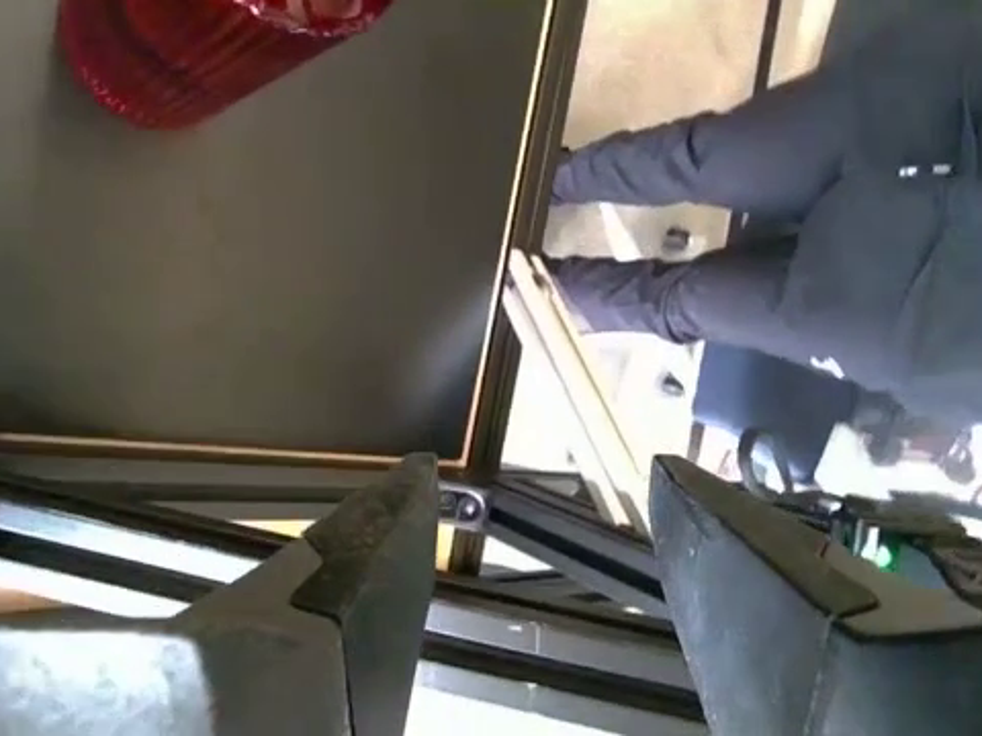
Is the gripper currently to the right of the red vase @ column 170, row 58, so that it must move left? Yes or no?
yes

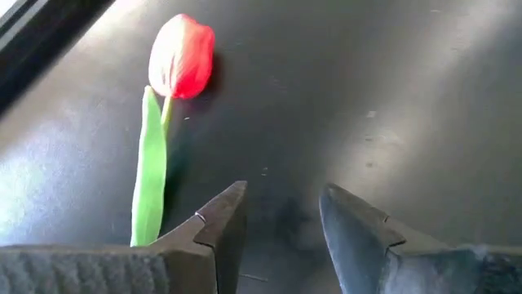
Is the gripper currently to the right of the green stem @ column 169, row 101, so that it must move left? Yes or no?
yes

